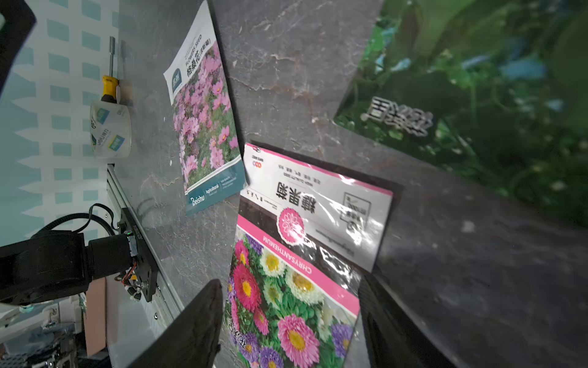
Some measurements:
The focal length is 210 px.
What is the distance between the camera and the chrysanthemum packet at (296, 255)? It's about 0.139 metres away.
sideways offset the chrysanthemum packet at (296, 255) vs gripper I'd say 0.004 metres to the right.
